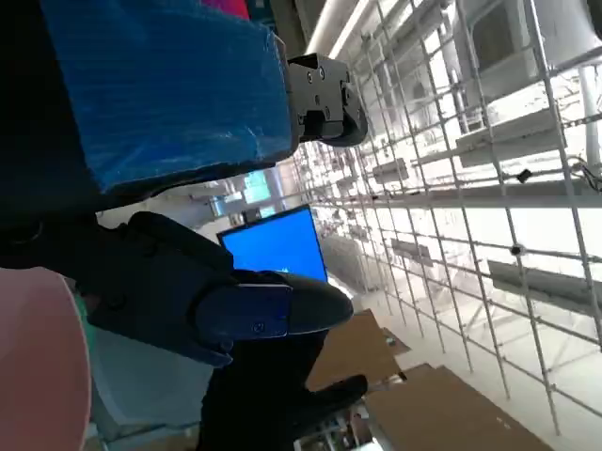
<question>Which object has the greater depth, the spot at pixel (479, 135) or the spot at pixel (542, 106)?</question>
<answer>the spot at pixel (479, 135)</answer>
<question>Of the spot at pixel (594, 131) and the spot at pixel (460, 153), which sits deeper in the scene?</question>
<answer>the spot at pixel (460, 153)</answer>
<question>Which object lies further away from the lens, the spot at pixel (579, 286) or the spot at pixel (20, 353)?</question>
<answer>the spot at pixel (579, 286)</answer>
